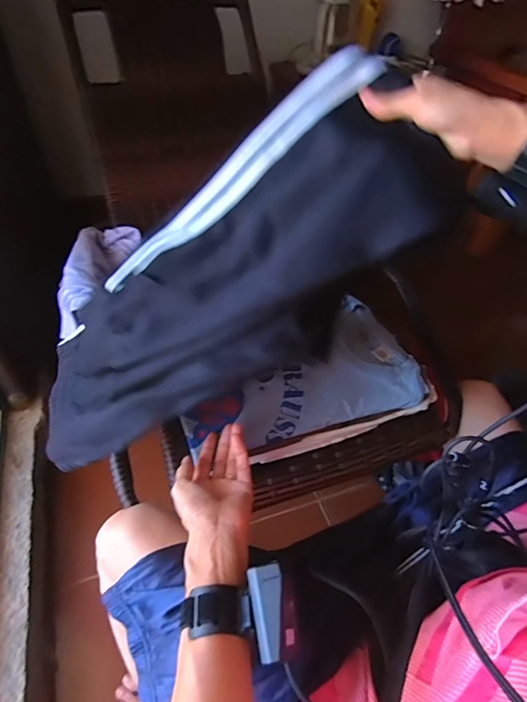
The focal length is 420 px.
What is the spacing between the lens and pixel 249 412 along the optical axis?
0.557 meters

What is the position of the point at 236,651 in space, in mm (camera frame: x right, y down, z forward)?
(-21, 239, 333)

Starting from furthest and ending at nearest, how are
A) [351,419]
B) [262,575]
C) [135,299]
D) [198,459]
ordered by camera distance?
[351,419] > [198,459] > [135,299] > [262,575]

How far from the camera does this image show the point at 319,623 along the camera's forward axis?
0.465 metres

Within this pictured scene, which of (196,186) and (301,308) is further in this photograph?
(196,186)

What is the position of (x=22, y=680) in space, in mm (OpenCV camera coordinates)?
(-372, 510, 650)

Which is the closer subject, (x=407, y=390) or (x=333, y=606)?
(x=333, y=606)

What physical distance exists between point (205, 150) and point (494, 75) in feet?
3.577

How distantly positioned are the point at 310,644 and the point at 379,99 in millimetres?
572

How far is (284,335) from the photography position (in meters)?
0.411

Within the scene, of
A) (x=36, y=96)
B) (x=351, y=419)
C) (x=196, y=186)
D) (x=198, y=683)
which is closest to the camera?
(x=198, y=683)

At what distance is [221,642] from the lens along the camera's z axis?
1.087ft

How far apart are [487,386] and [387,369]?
0.215 m

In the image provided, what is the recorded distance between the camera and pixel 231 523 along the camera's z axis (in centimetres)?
39.8

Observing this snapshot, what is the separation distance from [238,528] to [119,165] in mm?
912

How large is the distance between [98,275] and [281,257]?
506 mm

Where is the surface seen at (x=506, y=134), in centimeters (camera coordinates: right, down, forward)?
(22.4, -20.0, 38.7)

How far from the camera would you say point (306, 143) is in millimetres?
443

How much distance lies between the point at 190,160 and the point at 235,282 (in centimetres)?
70.8

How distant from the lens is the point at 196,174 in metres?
0.987

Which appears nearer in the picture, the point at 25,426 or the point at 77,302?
the point at 77,302

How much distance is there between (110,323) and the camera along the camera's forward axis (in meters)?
0.471

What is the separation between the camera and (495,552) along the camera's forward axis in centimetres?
48.9
